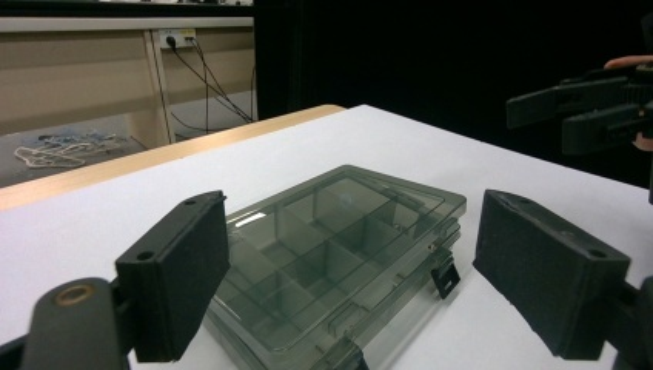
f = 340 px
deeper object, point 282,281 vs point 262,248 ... Point 262,248.
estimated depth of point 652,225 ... 0.38 meters.
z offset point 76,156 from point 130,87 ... 0.26 meters.
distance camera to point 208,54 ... 1.67 meters.
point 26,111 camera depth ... 1.23 meters.
